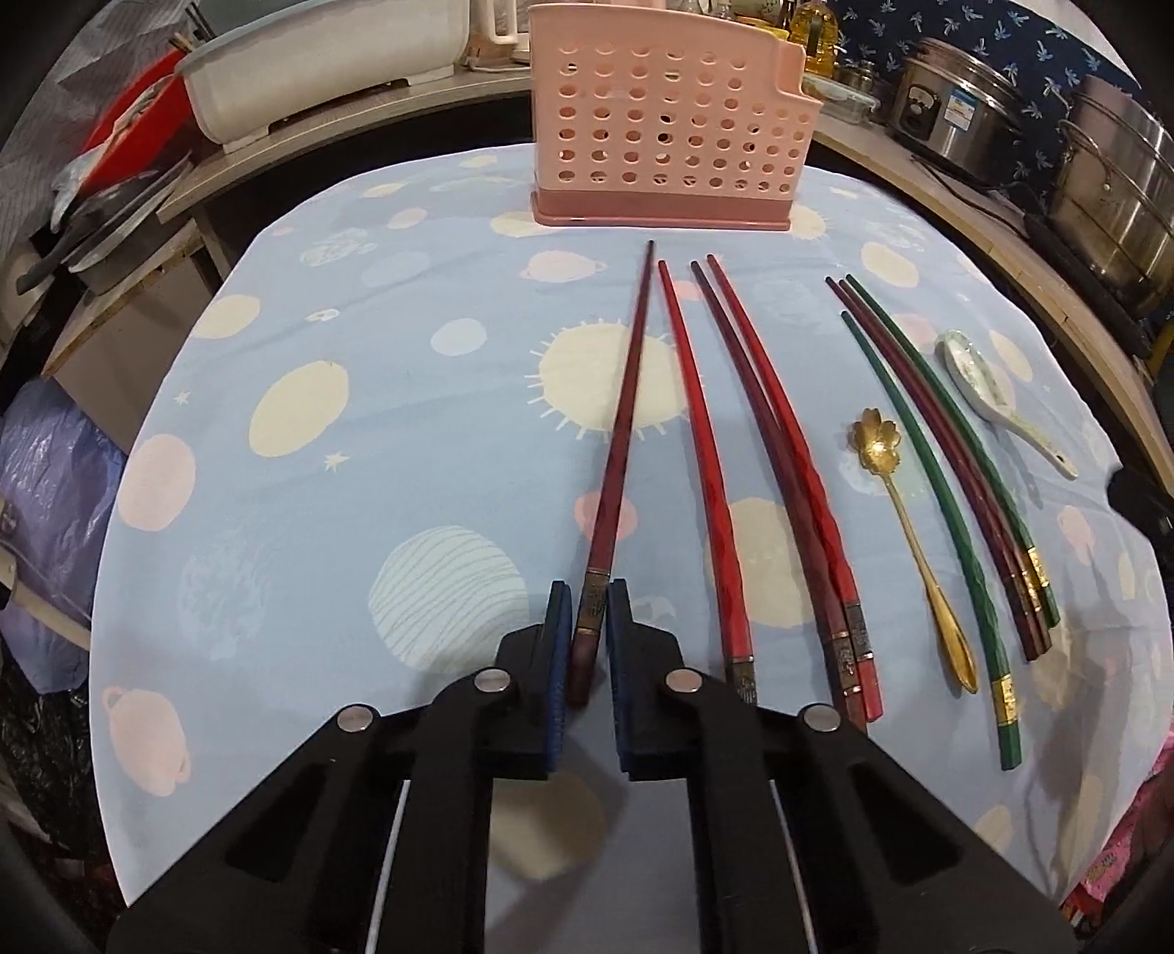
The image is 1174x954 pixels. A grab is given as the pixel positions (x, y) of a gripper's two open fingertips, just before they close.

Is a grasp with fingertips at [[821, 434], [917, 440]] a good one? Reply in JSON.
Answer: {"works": true}

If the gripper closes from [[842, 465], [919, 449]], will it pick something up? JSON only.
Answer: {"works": false, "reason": "slips"}

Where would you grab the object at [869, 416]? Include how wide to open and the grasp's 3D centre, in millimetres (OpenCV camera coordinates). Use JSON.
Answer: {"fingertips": [[831, 443], [910, 434]], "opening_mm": 50, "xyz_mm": [121, -16, 163]}

